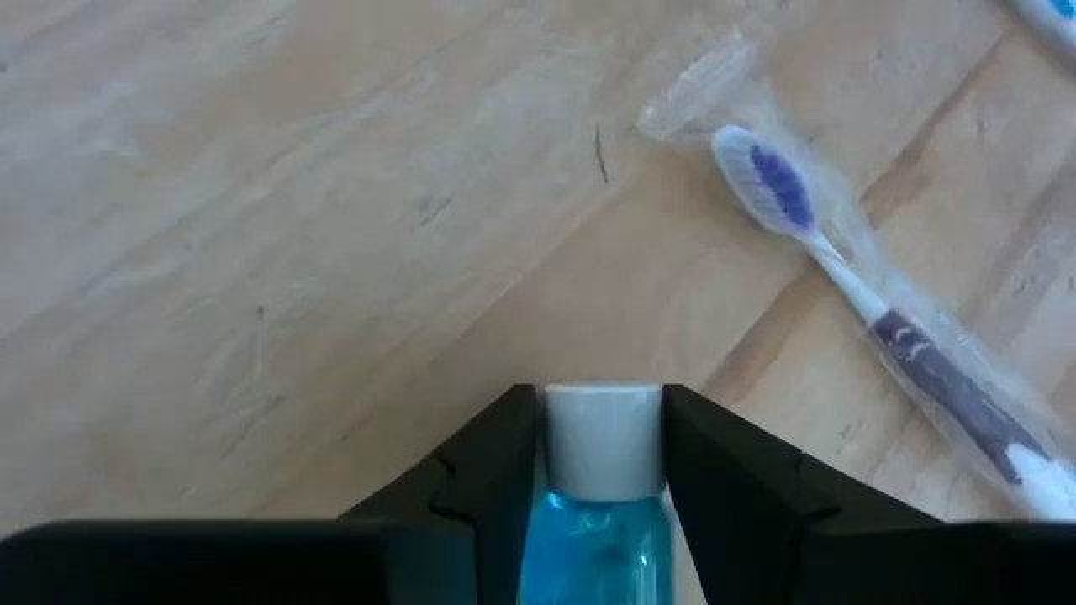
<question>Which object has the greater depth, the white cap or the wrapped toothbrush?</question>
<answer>The wrapped toothbrush.</answer>
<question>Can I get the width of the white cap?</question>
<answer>1.9 cm.</answer>
